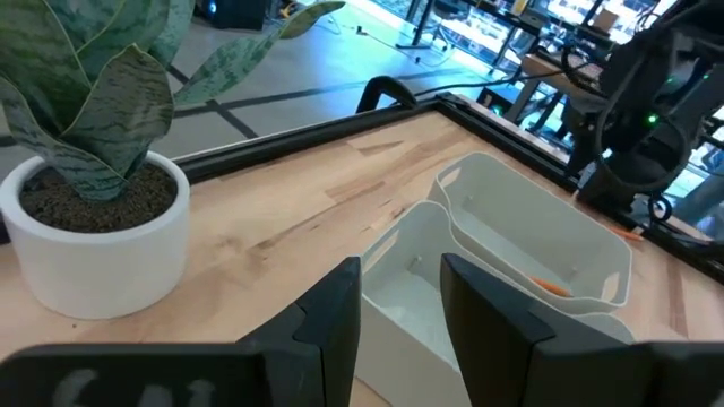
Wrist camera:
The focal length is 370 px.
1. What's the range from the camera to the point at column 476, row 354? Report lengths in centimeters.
8.0cm, roughly.
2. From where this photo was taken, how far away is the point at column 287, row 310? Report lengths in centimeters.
7.1cm or so.
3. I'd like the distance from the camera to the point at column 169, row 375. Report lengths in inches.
It's 1.4in away.
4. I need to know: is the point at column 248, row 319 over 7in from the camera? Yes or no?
yes
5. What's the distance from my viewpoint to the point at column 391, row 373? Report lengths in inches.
Depth: 9.3in.
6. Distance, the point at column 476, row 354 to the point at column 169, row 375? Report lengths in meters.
Just about 0.064m.
